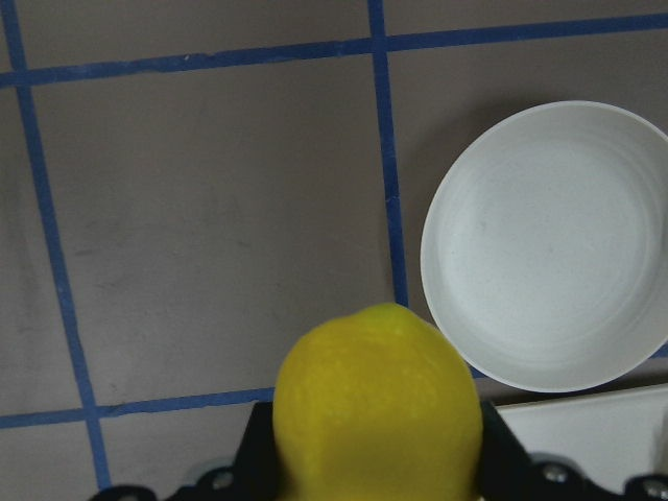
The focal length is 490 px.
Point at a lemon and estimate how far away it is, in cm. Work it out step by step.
Pixel: (379, 418)
Edge pixels: (275, 402), (478, 402)
Span in the image = 478 - 275 = 203 px
True span ≈ 6.0 cm
Depth = focal length * true span / span in the image = 490 * 6.0 / 203 = 14.5 cm
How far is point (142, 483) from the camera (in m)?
0.372
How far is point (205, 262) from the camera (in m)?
0.343
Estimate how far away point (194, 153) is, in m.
0.330
